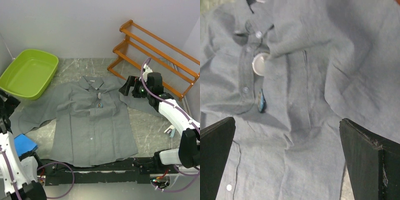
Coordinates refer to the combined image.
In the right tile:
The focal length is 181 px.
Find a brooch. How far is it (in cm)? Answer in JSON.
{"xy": [262, 101], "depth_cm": 31.2}
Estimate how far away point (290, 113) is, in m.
0.259
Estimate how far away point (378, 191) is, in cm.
8.1
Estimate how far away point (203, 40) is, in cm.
44.7
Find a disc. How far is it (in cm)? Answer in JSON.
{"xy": [259, 65], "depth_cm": 30.3}
